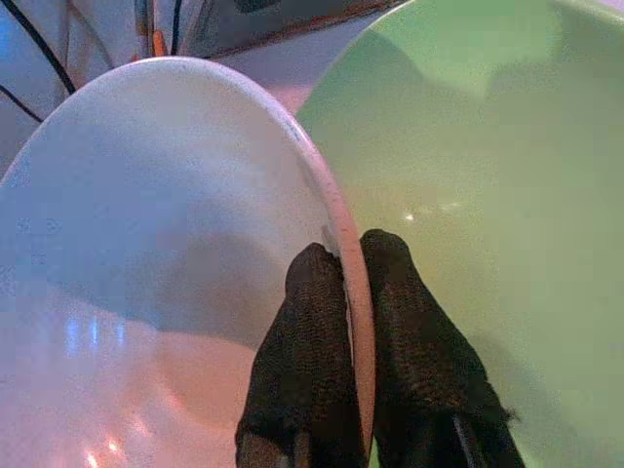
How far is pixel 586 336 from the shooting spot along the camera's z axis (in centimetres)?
10.7

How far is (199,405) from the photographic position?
14.2 cm

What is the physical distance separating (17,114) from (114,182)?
34.0cm

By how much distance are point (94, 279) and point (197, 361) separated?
5.6cm

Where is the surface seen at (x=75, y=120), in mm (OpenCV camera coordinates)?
(-81, -39, 132)

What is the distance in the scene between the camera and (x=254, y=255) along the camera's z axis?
13.4 centimetres

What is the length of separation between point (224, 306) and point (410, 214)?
75 millimetres

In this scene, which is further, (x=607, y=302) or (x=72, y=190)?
(x=72, y=190)

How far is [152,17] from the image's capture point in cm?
27.5

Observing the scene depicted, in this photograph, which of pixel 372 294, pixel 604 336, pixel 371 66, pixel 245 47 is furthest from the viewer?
pixel 245 47

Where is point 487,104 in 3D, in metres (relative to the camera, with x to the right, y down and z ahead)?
(0.055, -0.042, 0.126)

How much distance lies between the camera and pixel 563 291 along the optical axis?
0.370 feet

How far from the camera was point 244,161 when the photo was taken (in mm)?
121

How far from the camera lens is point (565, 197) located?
11.4 cm

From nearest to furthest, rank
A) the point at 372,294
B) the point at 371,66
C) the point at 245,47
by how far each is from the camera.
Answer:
the point at 372,294, the point at 371,66, the point at 245,47

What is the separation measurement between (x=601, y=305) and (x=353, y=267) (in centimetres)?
8.0

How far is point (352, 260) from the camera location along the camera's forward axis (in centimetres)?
7.3

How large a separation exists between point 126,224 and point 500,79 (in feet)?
0.470

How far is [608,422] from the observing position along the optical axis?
102 millimetres

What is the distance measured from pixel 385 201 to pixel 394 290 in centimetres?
8.1

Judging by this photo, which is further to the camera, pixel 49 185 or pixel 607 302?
pixel 49 185

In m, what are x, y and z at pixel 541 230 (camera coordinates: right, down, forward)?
(0.069, -0.002, 0.118)

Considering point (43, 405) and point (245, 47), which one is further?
point (245, 47)
